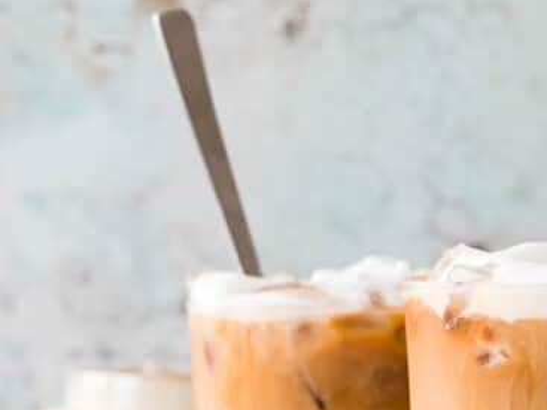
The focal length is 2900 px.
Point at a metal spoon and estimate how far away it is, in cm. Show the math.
Location: (207, 125)
Edge pixels: (172, 11), (254, 272)
Span in pixels = √((254 - 172)² + (272 - 11)²) = 274 px
Physical span ≈ 6.3 cm
Depth = focal length · physical span / span in pixels = 2900 · 6.3 / 274 = 66.7 cm
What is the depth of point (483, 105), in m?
0.96
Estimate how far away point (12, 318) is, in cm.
96.7
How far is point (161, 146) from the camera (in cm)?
96.1
